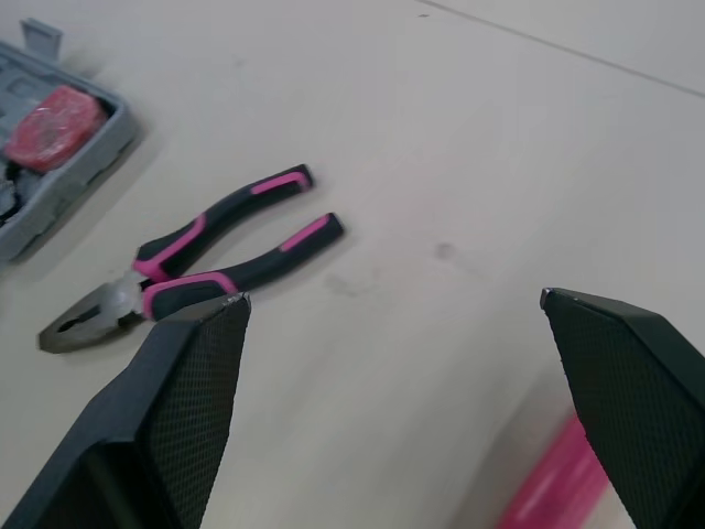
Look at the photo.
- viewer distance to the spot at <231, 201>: 0.225 m
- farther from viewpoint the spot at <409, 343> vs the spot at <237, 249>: the spot at <237, 249>
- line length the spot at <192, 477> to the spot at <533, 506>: 0.122 m
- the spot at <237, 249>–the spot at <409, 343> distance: 0.102 m
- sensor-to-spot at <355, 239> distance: 0.215 m
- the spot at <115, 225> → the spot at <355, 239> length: 0.140 m
